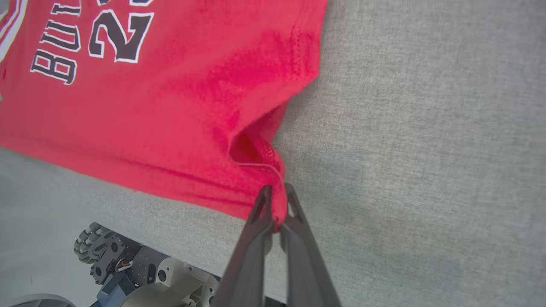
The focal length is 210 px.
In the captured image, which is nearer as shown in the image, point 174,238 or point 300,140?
point 300,140

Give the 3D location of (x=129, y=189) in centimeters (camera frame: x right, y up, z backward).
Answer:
(-12.6, -1.6, -18.8)

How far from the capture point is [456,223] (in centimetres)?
11.1

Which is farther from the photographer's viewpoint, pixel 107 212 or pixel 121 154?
pixel 107 212

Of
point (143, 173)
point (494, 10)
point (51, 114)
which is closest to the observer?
point (494, 10)

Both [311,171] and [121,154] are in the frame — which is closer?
[311,171]

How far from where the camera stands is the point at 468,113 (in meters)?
0.105

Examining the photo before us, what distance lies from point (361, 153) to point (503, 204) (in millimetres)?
77

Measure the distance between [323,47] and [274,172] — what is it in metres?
0.079

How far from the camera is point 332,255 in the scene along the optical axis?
0.132 meters

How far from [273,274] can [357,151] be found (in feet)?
0.307

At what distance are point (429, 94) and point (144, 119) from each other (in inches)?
7.30

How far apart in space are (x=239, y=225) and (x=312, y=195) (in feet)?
0.195

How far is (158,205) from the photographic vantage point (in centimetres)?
18.1

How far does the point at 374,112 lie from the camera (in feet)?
0.387

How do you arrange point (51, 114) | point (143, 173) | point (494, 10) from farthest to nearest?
point (51, 114)
point (143, 173)
point (494, 10)

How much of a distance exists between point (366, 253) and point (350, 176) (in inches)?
1.87

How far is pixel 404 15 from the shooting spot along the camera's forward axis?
4.33 inches

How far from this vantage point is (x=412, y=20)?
109 mm

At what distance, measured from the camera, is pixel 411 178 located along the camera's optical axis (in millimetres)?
115

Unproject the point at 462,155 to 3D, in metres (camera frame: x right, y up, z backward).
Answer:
(0.101, 0.008, -0.107)

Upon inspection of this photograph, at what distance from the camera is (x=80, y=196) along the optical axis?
0.215 m

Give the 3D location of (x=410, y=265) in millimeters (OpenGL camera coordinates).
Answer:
(81, -55, -119)
